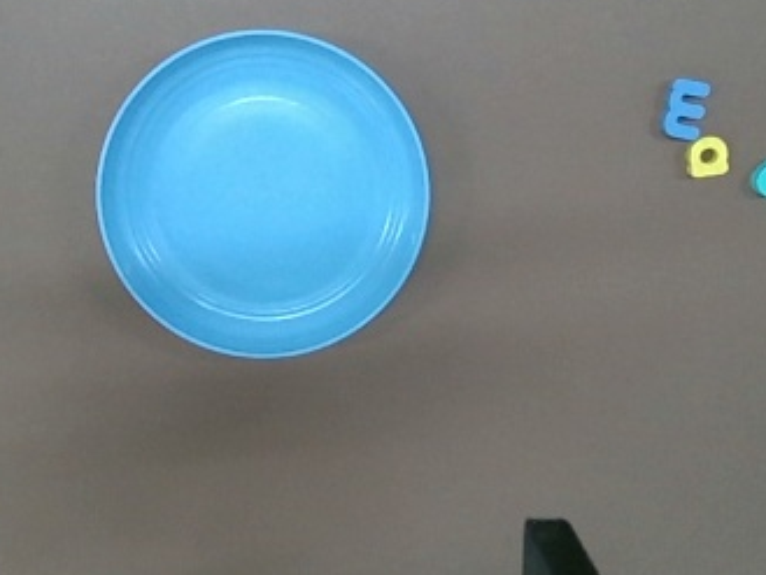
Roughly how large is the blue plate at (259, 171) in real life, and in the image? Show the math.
Real size: about 19.6 cm
Edges: (98, 194), (429, 194)
Size in pixels = 429 - 98 = 331 px
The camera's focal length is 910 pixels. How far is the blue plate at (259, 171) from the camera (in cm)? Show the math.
Distance from the camera = focal length * real size / size in pixels = 910 * 19.6 / 331 = 53.9 cm
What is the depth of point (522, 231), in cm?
57.2
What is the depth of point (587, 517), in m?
0.604
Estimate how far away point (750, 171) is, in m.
0.574
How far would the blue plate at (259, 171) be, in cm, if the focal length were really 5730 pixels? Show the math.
Distance from the camera = focal length * real size / size in pixels = 5730 * 19.6 / 331 = 339.3 cm
